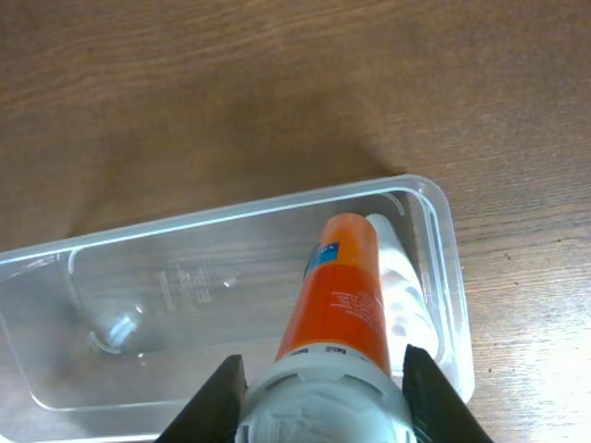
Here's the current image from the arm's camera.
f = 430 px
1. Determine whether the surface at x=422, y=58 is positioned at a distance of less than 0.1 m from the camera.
no
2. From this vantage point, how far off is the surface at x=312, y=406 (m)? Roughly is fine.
0.07
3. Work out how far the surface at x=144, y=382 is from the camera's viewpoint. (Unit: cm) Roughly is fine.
38
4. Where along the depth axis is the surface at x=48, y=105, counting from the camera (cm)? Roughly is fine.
34
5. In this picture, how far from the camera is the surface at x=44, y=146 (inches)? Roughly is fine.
14
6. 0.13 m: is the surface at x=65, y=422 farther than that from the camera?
yes
